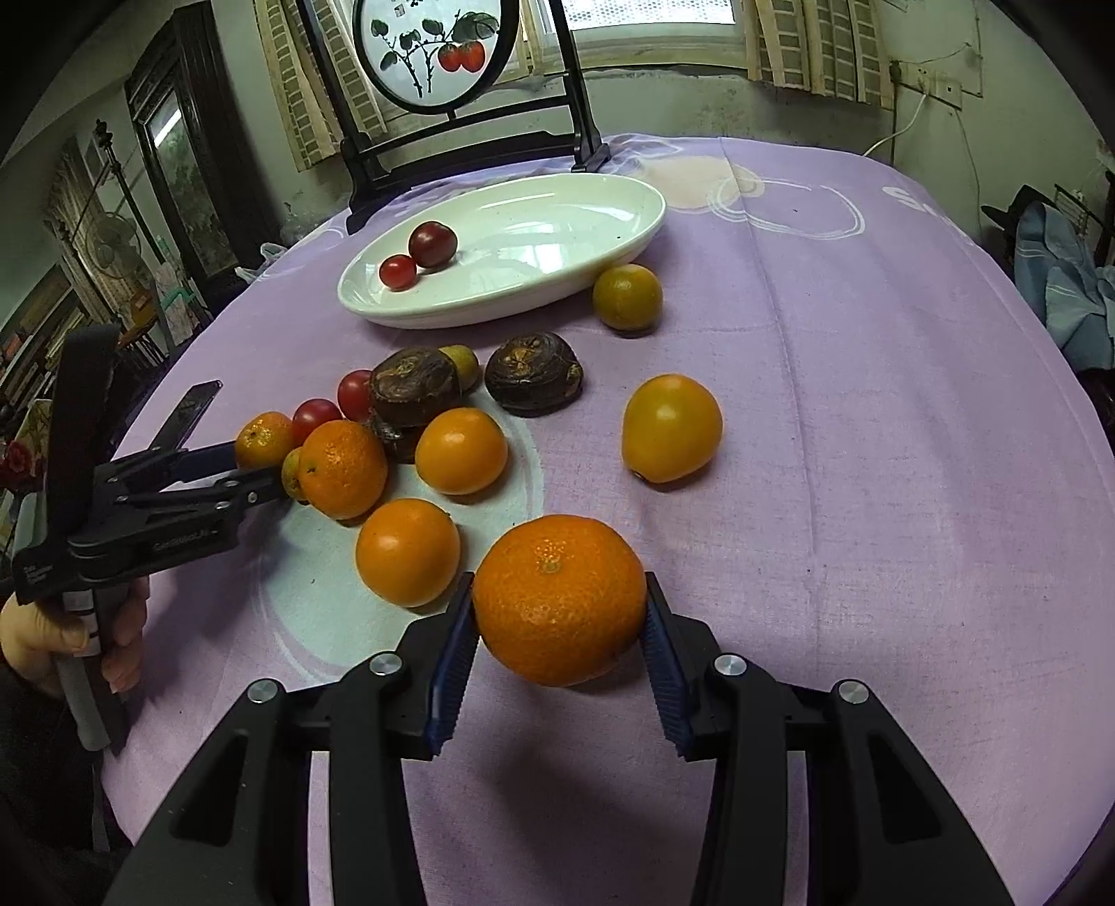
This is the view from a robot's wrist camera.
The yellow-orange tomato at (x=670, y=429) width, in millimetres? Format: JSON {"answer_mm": 37}
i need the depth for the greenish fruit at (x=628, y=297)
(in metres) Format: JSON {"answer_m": 0.204}
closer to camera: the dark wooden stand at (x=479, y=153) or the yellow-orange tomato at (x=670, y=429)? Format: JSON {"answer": "yellow-orange tomato"}
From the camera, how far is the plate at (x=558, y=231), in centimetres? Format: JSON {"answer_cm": 31.1}
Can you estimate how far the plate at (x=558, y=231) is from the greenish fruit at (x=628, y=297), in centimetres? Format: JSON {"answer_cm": 15.7}
